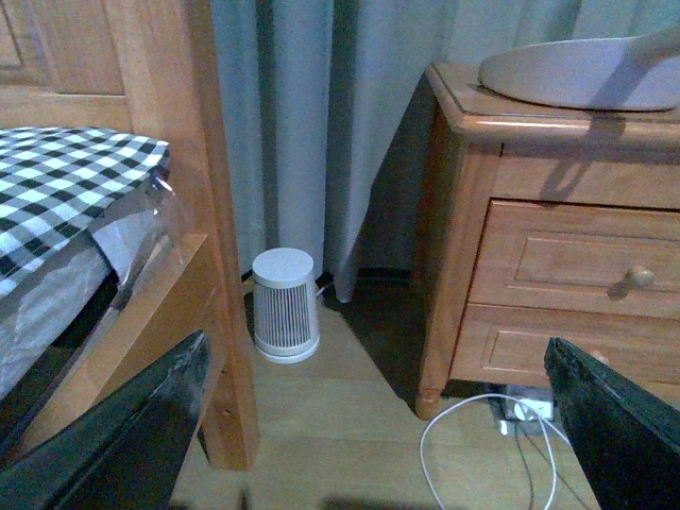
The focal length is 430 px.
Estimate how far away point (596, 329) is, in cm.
53.1
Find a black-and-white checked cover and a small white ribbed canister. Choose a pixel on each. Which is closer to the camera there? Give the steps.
Black-and-white checked cover: at (64, 175), depth ≈ 25.9 cm
Small white ribbed canister: at (285, 304), depth ≈ 76.7 cm
Compare the depths: 25.9 < 76.7
Closer: black-and-white checked cover
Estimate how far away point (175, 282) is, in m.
0.323
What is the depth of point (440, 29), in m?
0.693
